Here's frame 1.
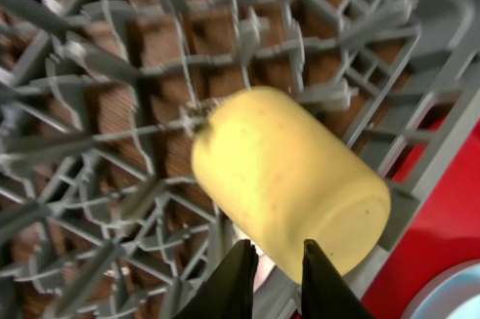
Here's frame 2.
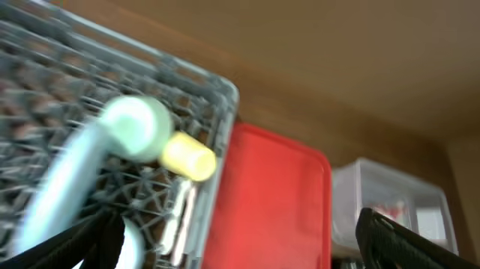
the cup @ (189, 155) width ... 2.4 inches
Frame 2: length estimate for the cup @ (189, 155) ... 3.7 inches
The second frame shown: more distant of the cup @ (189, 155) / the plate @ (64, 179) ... The cup
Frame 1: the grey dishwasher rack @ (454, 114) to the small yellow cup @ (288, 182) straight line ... 3.8 inches
